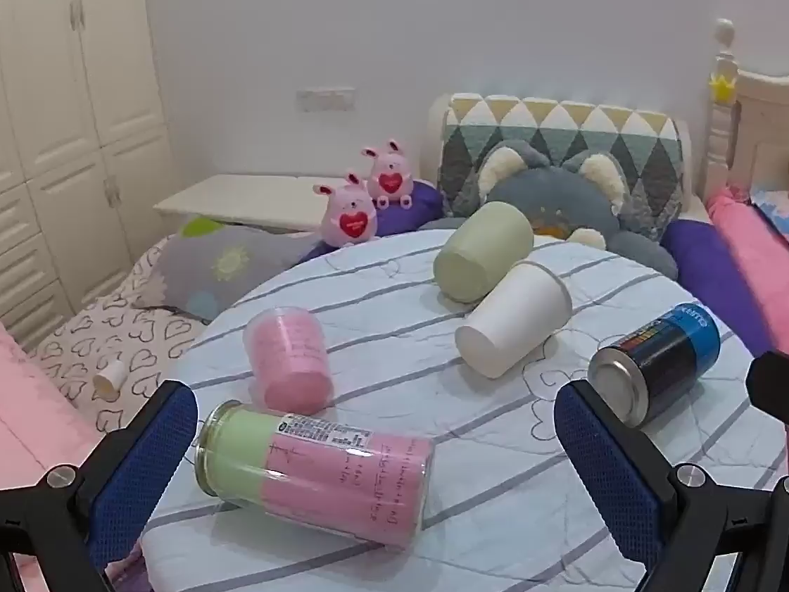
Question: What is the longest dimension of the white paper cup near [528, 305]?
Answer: roughly 0.104 m

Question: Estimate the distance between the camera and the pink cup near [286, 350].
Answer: roughly 0.312 m

